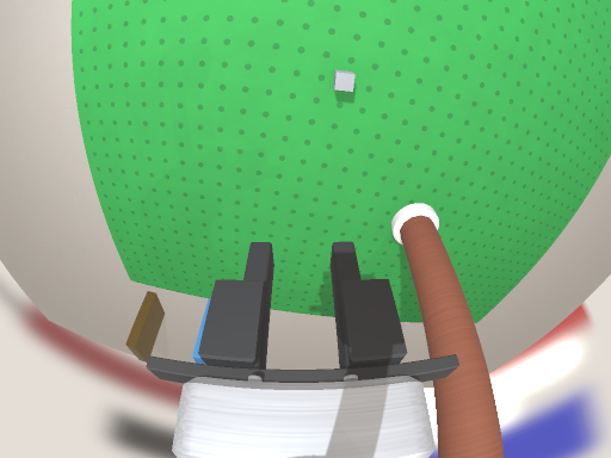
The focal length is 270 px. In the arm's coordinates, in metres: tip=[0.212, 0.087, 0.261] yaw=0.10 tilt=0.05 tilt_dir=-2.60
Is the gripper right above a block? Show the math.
Block: pixel (344, 80)
Where the gripper would land: (310, 110)
Gap right in the image ≈ 0.042 m
Gap up in the image ≈ 0.049 m
Image right, in the arm's axes = (cos(yaw), sin(yaw)) = (cos(0.10), sin(0.10)) = (0.995, 0.100)
Image up, in the arm's axes = (-sin(yaw), cos(yaw)) = (-0.100, 0.995)
Move = gap right × image right + gap up × image up = 0.042 × (0.995, 0.100) + 0.049 × (-0.100, 0.995) = (0.037, 0.053) m
Target = tip + move = (0.212, 0.087) + (0.037, 0.053) = (0.249, 0.140) m
Distance to move = √(0.037² + 0.053²) = 0.065 m
Lined up (within 0.02 m)? 0.065 ≥ 0.02, so no
